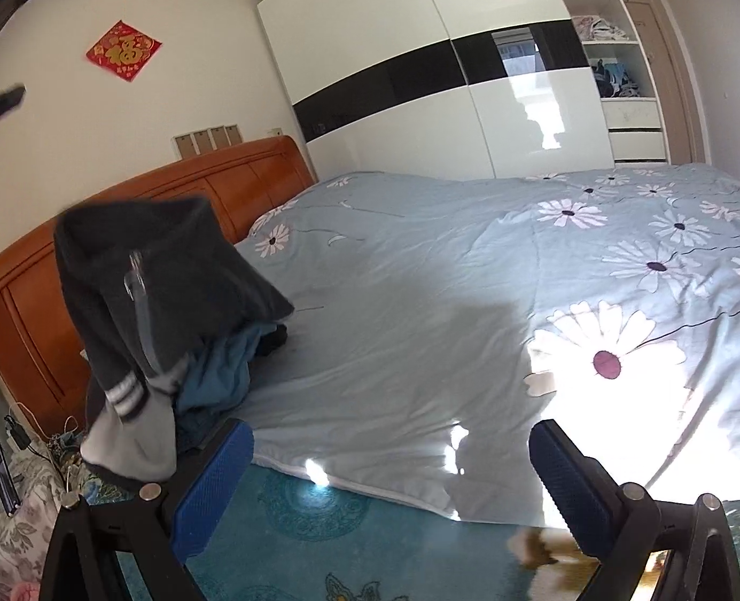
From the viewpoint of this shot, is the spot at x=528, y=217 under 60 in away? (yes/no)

yes

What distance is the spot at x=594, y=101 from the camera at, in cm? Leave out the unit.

116.4

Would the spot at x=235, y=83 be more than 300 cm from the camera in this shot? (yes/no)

no

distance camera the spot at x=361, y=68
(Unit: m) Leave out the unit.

1.577

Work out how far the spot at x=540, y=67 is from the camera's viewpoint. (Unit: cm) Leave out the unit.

120.1

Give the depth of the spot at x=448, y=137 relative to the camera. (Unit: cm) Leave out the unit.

160.8

